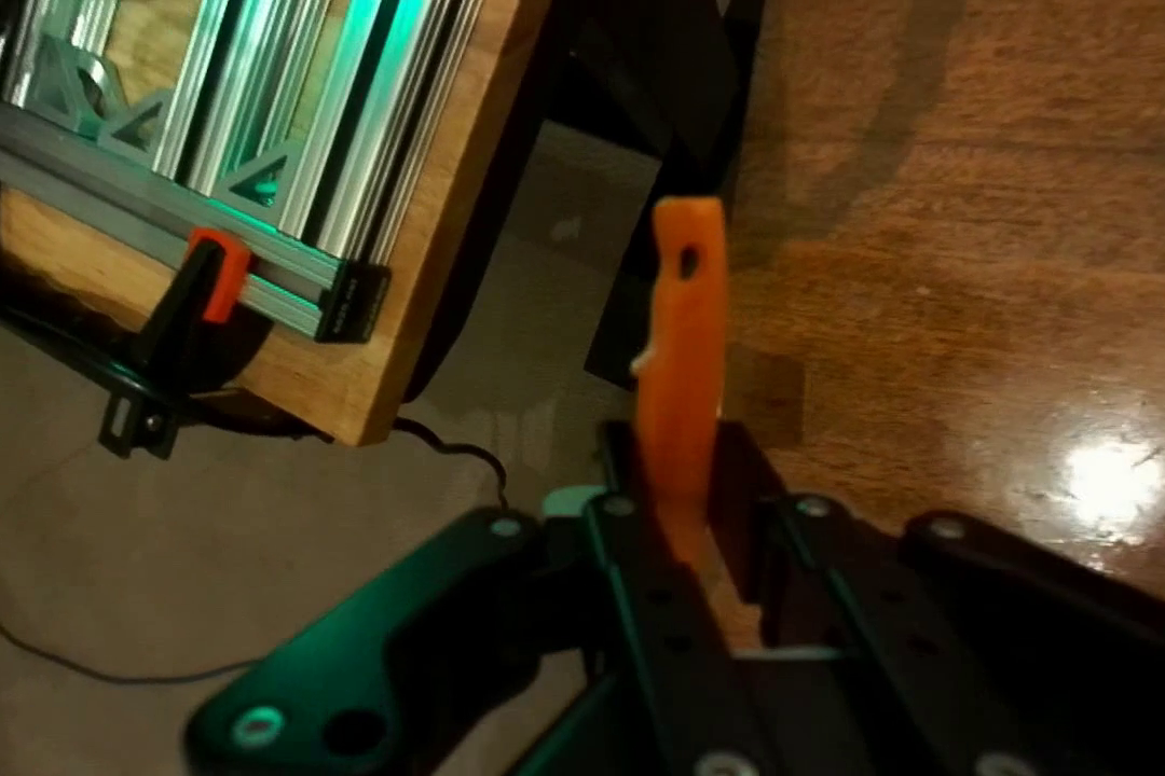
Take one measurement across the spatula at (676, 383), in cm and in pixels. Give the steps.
Actual span ≈ 1.7 cm
Opposite edges: (637, 382), (724, 385)
Span in the image = sqrt((724 - 637)^2 + (385 - 382)^2) = 87 px
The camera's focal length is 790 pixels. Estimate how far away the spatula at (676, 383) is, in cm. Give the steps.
Depth = focal length * actual span / span in the image = 790 * 1.7 / 87 = 15.4 cm
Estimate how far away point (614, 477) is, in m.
0.14
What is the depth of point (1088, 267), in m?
0.26
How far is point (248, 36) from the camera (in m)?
0.35
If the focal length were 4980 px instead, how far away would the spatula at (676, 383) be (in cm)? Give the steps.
Depth = focal length * actual span / span in the image = 4980 * 1.7 / 87 = 97.3 cm
